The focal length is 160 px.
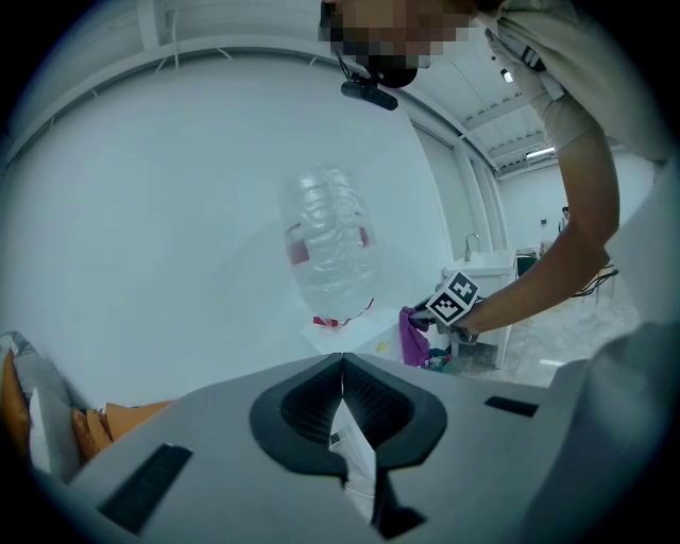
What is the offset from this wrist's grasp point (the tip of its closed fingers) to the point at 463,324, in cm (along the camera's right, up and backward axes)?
(26.0, -5.9, -17.0)

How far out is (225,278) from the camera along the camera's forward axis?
557mm

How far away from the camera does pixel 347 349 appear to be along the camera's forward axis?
36.7 cm

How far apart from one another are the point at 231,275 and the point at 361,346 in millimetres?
542

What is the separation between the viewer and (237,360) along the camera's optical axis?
554 millimetres

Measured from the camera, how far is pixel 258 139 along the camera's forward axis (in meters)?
0.625

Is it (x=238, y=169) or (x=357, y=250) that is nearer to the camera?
(x=357, y=250)

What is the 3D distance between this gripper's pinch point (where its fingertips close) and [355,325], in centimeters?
35.0

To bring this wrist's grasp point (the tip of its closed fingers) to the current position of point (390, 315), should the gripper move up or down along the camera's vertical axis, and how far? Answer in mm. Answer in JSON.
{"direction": "down", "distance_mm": 76}

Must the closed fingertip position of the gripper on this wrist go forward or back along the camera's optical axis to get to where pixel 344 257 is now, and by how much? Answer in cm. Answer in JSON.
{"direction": "forward", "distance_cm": 30.9}

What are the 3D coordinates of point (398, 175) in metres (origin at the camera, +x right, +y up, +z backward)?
(0.456, 0.709, -1.041)

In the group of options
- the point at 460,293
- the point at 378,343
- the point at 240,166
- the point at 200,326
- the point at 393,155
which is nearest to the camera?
the point at 460,293

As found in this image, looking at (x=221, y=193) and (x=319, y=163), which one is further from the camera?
(x=319, y=163)

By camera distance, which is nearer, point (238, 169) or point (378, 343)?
point (378, 343)

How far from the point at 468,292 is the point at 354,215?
0.334 meters

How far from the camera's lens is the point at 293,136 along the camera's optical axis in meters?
0.710

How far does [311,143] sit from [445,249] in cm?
131.7

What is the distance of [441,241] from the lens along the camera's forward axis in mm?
1234

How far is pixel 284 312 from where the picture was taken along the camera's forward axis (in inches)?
25.71

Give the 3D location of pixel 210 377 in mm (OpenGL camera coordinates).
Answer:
(-524, -442, -495)

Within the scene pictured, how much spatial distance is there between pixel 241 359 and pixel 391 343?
23.20 inches

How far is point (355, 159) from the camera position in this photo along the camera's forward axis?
879mm

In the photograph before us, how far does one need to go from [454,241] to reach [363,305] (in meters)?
1.517

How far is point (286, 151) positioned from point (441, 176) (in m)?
1.631

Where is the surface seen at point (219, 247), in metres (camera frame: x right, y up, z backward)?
(-0.463, 0.098, -0.549)

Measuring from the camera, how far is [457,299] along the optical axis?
0.256 meters

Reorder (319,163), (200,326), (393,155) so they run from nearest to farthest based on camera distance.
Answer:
(200,326) → (319,163) → (393,155)
